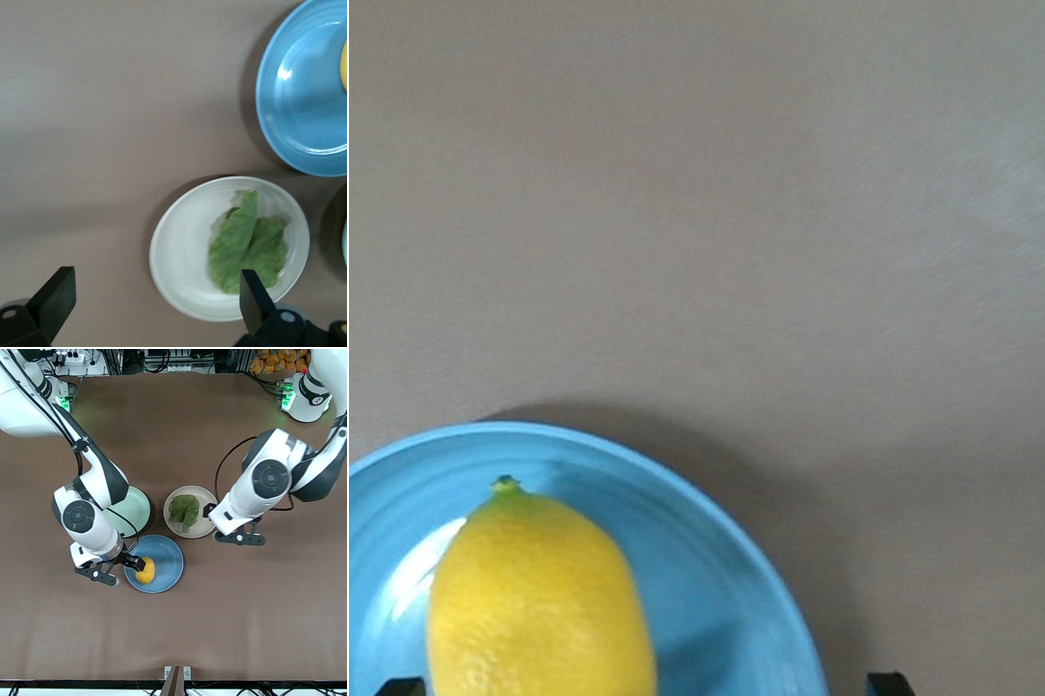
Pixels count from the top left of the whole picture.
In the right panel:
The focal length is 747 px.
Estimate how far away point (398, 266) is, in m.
0.244
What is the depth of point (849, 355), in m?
0.226
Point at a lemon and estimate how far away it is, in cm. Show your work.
Pixel: (542, 649)
Opposite edges: (427, 667), (643, 614)
Size in the image = sqrt((643 - 427)^2 + (667 - 614)^2) = 222 px
True size ≈ 5.9 cm
Distance = focal length * true size / size in the image = 747 * 5.9 / 222 = 19.9 cm
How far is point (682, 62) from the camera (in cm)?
22.4
